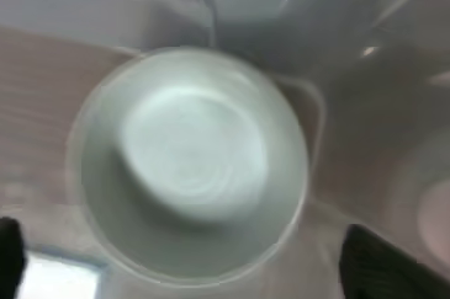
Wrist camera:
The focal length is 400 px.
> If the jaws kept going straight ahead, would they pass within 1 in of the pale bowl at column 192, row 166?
No
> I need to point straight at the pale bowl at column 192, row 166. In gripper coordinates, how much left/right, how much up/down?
0.009 m to the right / 0.061 m down
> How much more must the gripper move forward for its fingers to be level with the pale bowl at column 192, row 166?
0.134 m
